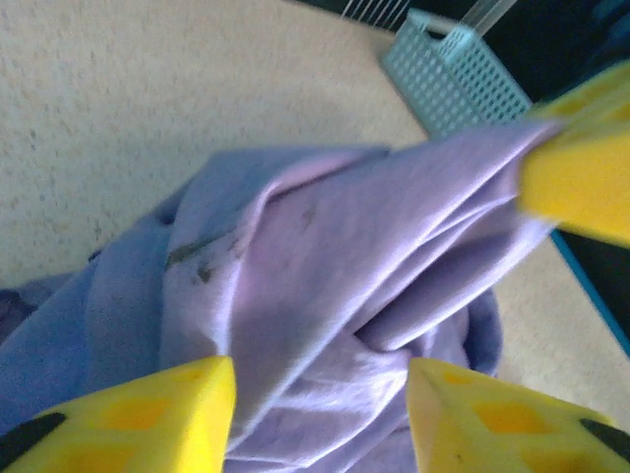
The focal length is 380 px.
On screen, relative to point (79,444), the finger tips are higher.
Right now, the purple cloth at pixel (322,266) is 1.1 in from the gripper tips.
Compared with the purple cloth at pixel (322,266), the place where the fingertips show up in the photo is lower.
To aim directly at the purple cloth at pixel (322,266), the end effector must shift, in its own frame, up.
